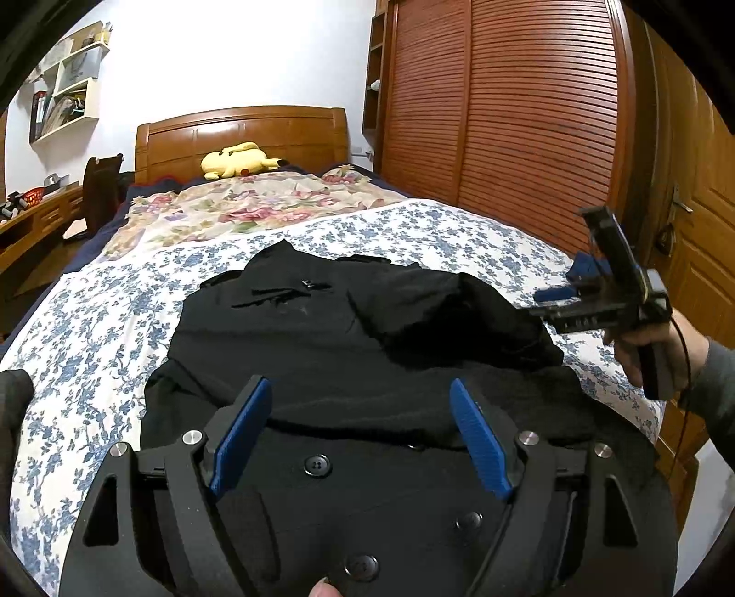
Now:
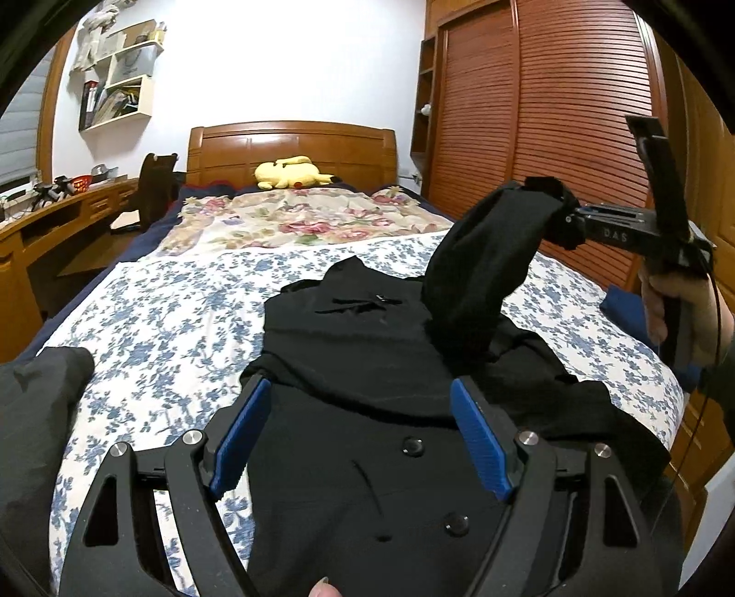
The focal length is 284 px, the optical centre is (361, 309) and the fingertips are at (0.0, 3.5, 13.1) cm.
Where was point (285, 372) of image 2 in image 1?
[186, 378]
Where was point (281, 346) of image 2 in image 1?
[184, 349]
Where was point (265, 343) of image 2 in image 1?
[170, 348]
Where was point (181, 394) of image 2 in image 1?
[99, 408]
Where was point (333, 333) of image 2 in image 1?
[242, 329]
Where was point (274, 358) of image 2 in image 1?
[176, 364]
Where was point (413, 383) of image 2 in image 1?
[326, 384]
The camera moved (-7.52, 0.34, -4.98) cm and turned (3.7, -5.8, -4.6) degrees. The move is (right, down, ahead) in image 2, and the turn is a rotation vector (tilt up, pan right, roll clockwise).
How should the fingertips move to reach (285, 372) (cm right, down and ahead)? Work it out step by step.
In image 1: (186, 378)
Lens distortion: too large to triangulate
Depth by eye ~ 31.0 cm
Right of the camera ~ -8.7 cm
Down from the camera ~ 7.1 cm
Offset = (right, down, depth) - fingertips = (-8.7, 7.1, 31.0) - (0.0, 3.5, 13.1) = (-8.7, 3.6, 17.9) cm
Between the fingers? no
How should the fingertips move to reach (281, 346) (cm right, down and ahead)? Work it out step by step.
In image 1: (184, 349)
Lens distortion: too large to triangulate
Depth by eye ~ 33.9 cm
Right of the camera ~ -9.9 cm
Down from the camera ~ 4.5 cm
Offset = (right, down, depth) - fingertips = (-9.9, 4.5, 33.9) - (0.0, 3.5, 13.1) = (-9.9, 1.0, 20.8) cm
Between the fingers? no
